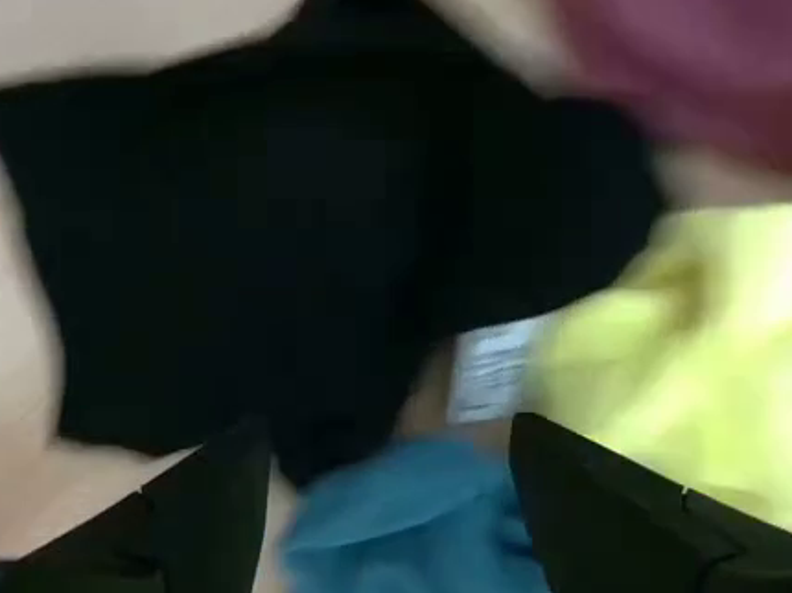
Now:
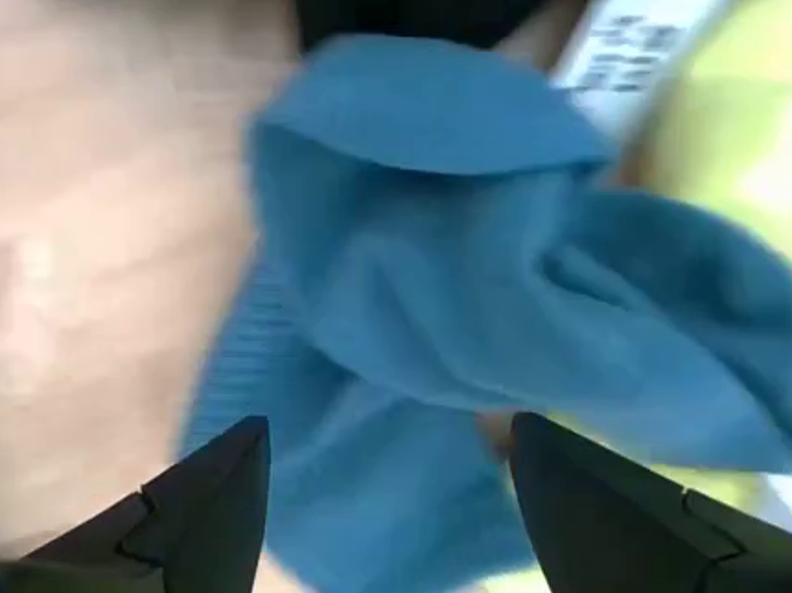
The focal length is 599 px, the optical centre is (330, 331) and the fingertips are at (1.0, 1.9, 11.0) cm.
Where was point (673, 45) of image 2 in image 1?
[530, 352]
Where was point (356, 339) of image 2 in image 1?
out of view
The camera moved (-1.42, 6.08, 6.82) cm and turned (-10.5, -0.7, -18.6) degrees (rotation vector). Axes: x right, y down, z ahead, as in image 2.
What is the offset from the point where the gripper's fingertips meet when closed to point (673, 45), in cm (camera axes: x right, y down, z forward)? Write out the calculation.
Match in image 1: (530, 352)
Lens distortion: small
Without the rotation = (530, 352) rotated by (10.5, 0.7, 18.6) degrees = (539, 308)
Disparity in y = 308 - 45 = 263 px
Pixels from centre = 308 - 331 = -23 px
Depth = (focal length · move down - pixels from centre · move ahead) / disparity = (599 · 6.08 - (-23) · 6.82) / 263 = (3641.92 - (-156.86)) / 263 = 3798.78 / 263 = 14.4 cm
Right of the camera = (x - centre x) · depth / focal length = (673 - 330) · 14.4 / 599 = 8.2 cm
Down from the camera = (y - centre y) · depth / focal length = (45 - 331) · 14.4 / 599 = -6.9 cm
From the fingertips = (right, down, depth) - fingertips = (8.2, -6.9, 14.4) - (1.0, 1.9, 11.0) = (7.2, -8.8, 3.4) cm
Would closing now pinch that exact spot? no
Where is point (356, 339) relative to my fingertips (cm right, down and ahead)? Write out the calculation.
Match in image 1: out of view, so can't triangulate
Depth by eye ≈ 13.7 cm
Right of the camera = (x - centre x) · depth / focal length = (356 - 330) · 13.7 / 599 = 0.6 cm
Down from the camera = (y - centre y) · depth / focal length = (339 - 331) · 13.7 / 599 = 0.2 cm
From the fingertips = (right, down, depth) - fingertips = (0.6, 0.2, 13.7) - (1.0, 1.9, 11.0) = (-0.4, -1.7, 2.7) cm
Would closing now pinch that exact spot? no
